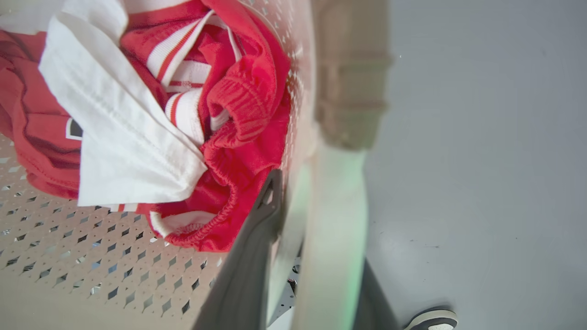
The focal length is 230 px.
the spot at column 111, row 99 z-depth: 0.100 m
estimated depth of the spot at column 146, row 94: 0.109 m
